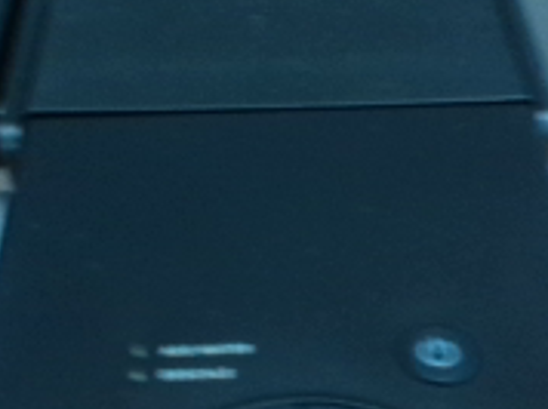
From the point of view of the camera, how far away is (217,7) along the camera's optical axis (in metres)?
0.23

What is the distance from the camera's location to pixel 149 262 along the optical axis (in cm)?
17.1

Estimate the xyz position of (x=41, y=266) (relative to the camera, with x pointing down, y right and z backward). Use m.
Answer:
(0.011, -0.042, -0.171)

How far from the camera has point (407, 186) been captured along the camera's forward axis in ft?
0.60

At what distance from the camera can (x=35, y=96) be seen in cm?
20.6

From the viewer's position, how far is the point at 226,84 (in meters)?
0.21

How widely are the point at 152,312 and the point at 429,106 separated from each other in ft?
0.26

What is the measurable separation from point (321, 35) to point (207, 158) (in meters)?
0.05

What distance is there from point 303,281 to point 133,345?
32mm

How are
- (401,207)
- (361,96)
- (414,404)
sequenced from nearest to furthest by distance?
(414,404) → (401,207) → (361,96)

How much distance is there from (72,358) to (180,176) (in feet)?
0.15

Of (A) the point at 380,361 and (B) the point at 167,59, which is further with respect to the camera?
(B) the point at 167,59

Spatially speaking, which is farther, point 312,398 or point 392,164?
point 392,164

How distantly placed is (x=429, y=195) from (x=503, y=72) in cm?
4.3

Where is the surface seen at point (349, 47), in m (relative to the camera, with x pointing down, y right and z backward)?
(-0.036, 0.017, -0.216)

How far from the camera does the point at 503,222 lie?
0.18 meters

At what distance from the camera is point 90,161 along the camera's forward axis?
0.627 ft

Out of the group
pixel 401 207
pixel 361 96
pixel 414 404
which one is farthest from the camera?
pixel 361 96

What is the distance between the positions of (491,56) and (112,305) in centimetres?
10.4

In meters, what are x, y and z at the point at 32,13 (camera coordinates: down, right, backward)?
(-0.046, -0.058, -0.228)

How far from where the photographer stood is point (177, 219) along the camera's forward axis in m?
0.18

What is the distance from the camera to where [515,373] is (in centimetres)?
15.3

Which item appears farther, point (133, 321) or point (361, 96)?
point (361, 96)
